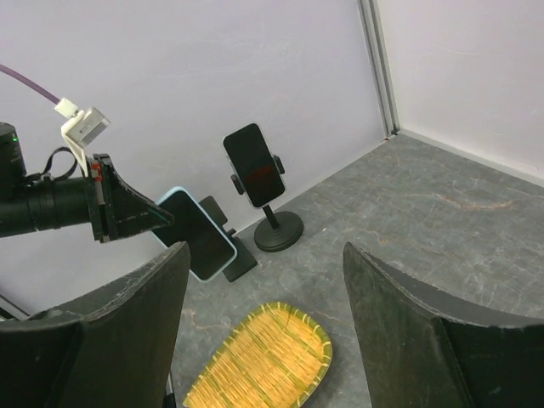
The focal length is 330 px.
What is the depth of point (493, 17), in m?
0.522
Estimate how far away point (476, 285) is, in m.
0.477
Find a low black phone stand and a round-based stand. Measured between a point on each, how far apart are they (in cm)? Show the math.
Low black phone stand: at (244, 263), depth ≈ 69.1 cm
Round-based stand: at (270, 240), depth ≈ 70.2 cm
Gap across the image ≈ 7.2 cm
Depth gap = 70.2 - 69.1 = 1.1 cm
Distance = √(gap across the image² + depth gap²) = √(7.2² + 1.1²) = 7.3 cm
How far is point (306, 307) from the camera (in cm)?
56.0
